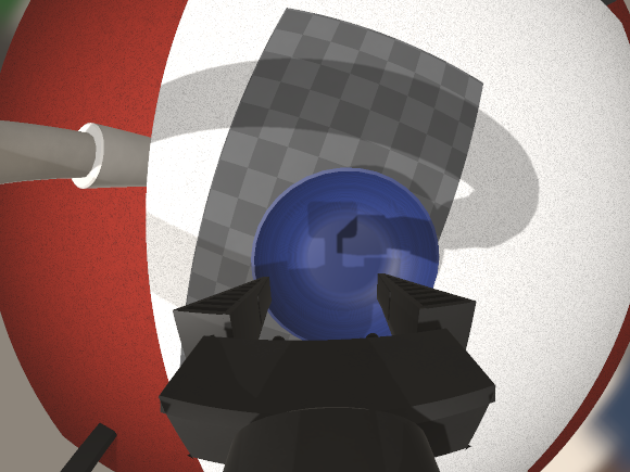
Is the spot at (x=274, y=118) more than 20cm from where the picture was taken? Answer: Yes.
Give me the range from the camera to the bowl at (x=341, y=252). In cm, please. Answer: Approx. 26cm.
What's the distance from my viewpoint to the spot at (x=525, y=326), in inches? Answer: Approx. 11in.
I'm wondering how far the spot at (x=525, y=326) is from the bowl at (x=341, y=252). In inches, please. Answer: Approx. 13in.
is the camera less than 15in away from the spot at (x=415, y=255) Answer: Yes.
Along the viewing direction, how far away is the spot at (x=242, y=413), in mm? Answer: Approx. 49mm.
